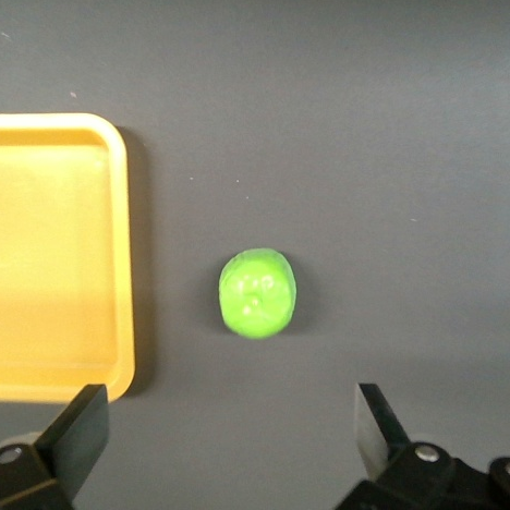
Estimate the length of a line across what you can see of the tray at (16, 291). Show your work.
Actual size ≈ 26.4 cm
Edges: (16, 114), (16, 400)
Size in the image = 400 − 114 = 286 px
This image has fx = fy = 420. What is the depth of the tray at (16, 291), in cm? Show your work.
Distance from the camera = focal length × actual size / size in the image = 420 × 26.4 / 286 = 38.8 cm
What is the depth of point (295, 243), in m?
0.394
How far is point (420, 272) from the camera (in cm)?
39.1
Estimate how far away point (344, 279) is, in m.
0.395
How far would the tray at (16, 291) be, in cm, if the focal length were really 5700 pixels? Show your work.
Distance from the camera = focal length × actual size / size in the image = 5700 × 26.4 / 286 = 526.2 cm
